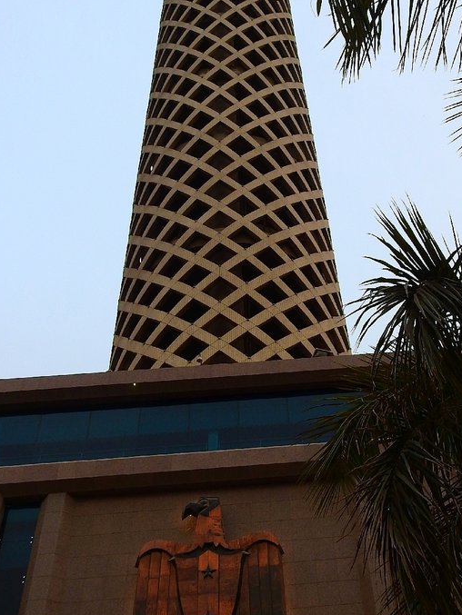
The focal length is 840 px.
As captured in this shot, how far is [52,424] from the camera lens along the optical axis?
18685 millimetres

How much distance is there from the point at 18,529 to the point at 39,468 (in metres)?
1.22

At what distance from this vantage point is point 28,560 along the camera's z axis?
1616 cm

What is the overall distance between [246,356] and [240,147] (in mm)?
9709

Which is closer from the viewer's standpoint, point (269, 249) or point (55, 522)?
point (55, 522)

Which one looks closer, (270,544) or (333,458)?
(333,458)

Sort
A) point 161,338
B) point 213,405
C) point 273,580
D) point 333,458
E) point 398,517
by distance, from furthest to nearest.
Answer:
point 161,338 → point 213,405 → point 273,580 → point 333,458 → point 398,517

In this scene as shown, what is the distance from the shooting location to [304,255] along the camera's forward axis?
2816cm

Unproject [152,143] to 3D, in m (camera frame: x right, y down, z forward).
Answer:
(-3.02, -6.37, 32.95)

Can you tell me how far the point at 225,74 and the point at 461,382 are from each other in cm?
2997

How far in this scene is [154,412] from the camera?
18653mm

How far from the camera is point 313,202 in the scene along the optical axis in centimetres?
3073

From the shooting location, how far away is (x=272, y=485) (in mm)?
16836

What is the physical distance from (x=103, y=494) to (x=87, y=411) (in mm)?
2466

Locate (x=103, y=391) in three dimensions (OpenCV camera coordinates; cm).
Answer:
(-280, 185, 1885)

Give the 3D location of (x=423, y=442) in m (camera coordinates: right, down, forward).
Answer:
(1.45, 1.02, 6.25)

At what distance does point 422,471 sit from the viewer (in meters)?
6.07

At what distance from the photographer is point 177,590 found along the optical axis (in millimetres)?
14635

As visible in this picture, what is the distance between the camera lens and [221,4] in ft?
125

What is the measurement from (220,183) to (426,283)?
24086 mm

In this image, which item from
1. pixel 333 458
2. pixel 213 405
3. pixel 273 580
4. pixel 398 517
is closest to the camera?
pixel 398 517

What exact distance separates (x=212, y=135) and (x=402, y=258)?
86.7 feet

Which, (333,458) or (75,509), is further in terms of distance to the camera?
(75,509)
